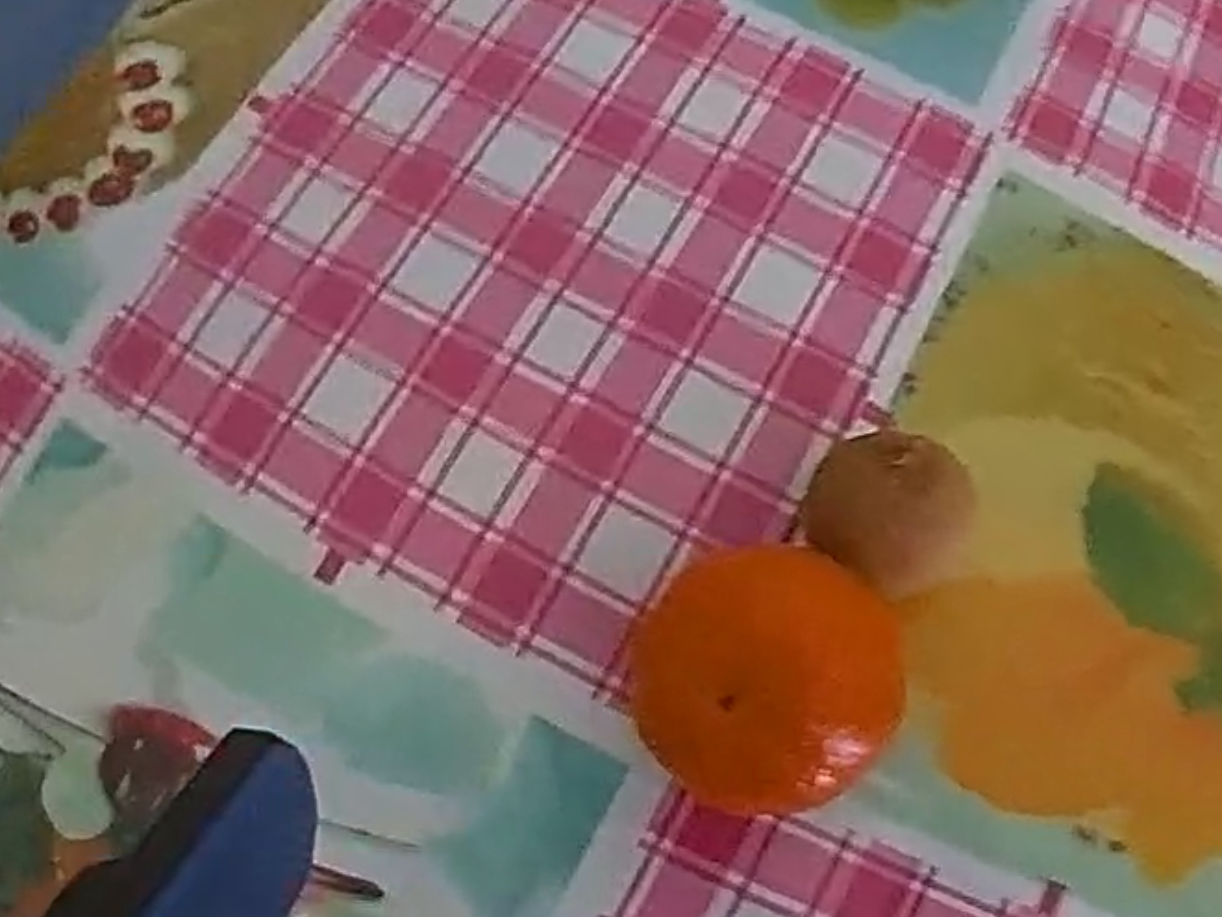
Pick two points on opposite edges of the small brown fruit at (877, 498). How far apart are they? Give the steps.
Physical span ≈ 2.3 cm
Opposite edges: (821, 461), (956, 549)
Span in the image = √((956 − 821)² + (549 − 461)²) = 161 px
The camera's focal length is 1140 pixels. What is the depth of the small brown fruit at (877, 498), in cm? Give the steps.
Depth = focal length × physical span ÷ span in the image = 1140 × 2.3 ÷ 161 = 16.3 cm
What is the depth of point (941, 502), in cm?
16.2
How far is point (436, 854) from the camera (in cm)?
15.3
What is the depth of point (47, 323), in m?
0.17
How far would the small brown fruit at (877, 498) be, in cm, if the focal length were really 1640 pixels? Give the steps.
Depth = focal length × physical span ÷ span in the image = 1640 × 2.3 ÷ 161 = 23.4 cm
